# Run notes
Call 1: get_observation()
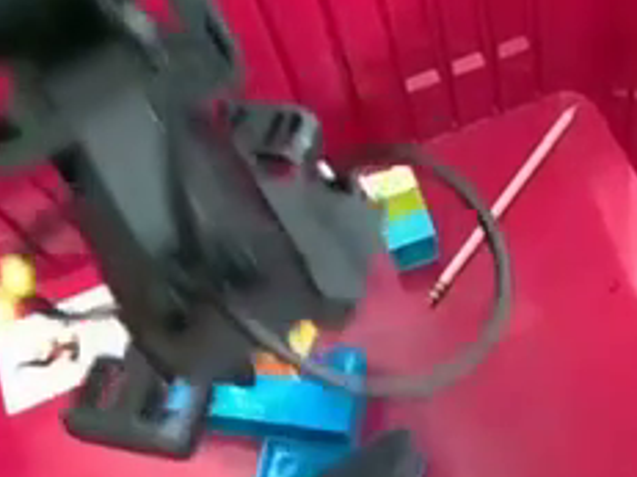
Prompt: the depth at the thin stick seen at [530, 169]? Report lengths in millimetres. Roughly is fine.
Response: The depth is 543 mm.

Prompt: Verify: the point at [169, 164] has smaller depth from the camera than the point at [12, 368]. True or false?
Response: True.

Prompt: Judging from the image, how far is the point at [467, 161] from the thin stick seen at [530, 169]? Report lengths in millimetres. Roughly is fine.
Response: approx 40 mm

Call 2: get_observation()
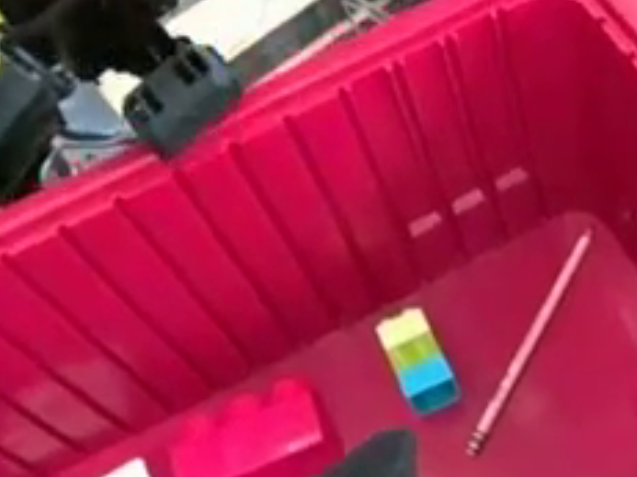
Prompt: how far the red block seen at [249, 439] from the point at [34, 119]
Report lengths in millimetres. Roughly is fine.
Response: Straight line: 275 mm.

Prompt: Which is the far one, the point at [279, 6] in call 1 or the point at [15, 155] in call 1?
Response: That would be the point at [279, 6] in call 1.

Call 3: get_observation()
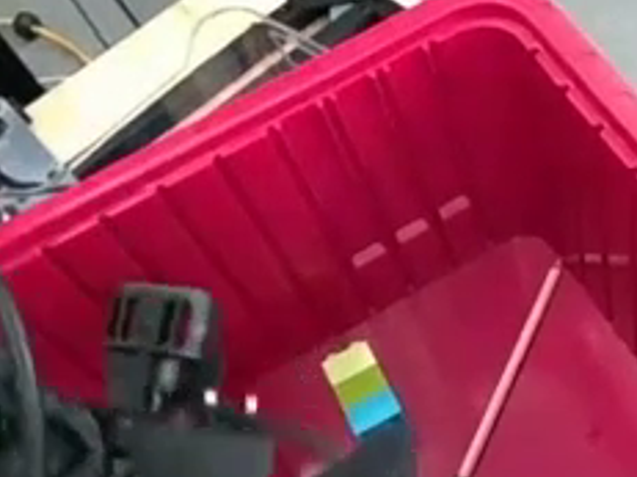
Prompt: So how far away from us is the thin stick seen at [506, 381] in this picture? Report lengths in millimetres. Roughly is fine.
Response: I'd say 511 mm.

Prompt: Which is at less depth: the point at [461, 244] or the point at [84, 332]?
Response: The point at [84, 332] is closer.

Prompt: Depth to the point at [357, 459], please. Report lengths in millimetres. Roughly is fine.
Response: Roughly 96 mm from the viewpoint.

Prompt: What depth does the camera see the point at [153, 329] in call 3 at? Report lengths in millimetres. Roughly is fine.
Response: I'd say 445 mm.

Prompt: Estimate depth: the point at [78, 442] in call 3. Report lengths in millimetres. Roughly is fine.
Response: Looks like 345 mm.

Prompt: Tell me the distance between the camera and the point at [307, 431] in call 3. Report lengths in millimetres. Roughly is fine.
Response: 539 mm.

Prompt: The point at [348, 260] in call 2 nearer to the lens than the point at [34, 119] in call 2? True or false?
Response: True.

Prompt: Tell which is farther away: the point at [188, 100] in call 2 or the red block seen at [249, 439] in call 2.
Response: Looks like the red block seen at [249, 439] in call 2.

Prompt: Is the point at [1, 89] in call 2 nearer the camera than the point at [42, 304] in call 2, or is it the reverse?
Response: The point at [42, 304] in call 2 is closer.

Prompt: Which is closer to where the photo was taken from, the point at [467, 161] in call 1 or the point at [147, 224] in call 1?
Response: Looks like the point at [147, 224] in call 1.

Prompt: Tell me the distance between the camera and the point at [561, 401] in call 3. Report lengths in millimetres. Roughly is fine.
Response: Maybe 495 mm.

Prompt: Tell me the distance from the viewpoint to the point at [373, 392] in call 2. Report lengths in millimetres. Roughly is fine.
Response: I'd estimate 548 mm.

